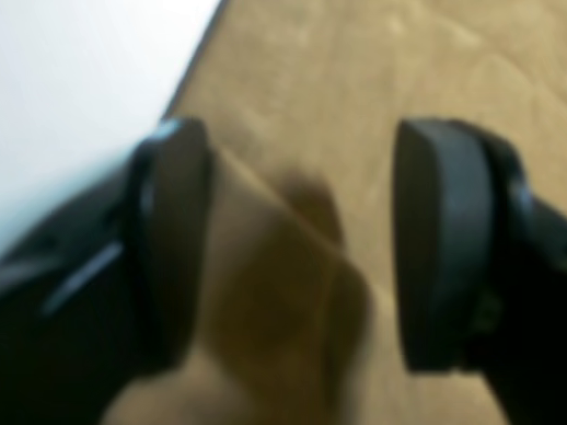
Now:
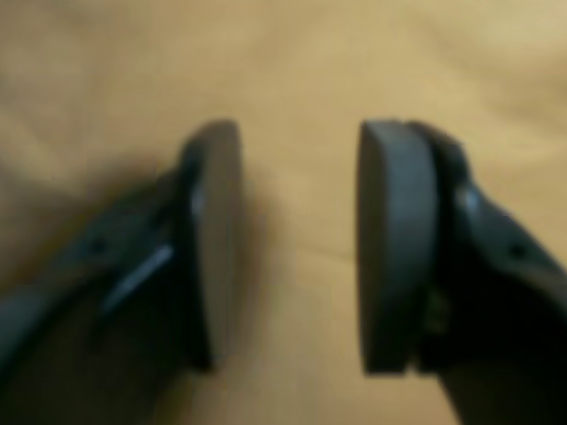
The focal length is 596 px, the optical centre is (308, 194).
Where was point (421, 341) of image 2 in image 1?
on the gripper
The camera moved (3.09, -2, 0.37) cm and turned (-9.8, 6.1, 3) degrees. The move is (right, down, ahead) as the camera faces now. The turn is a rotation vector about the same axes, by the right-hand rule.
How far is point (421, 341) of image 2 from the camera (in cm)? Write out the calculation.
In image 1: it moves with the camera, so can't triangulate
Depth ≈ 9.9 cm
